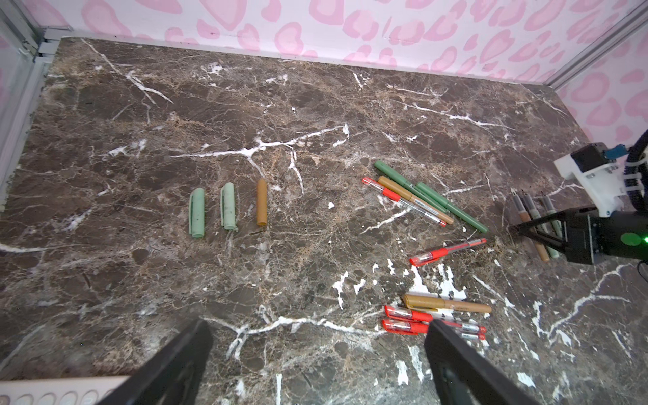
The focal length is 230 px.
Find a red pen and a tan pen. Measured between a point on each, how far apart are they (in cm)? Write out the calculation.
Red pen: pixel (419, 260), depth ≈ 32.6 cm
Tan pen: pixel (383, 180), depth ≈ 36.2 cm
Difference across the image ≈ 11.8 cm
Depth difference = 36.2 - 32.6 = 3.6 cm
Total distance = √(difference across the image² + depth difference²) = √(11.8² + 3.6²) = 12.3 cm
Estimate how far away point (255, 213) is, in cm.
30.3
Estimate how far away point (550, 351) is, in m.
0.329
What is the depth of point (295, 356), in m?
0.252
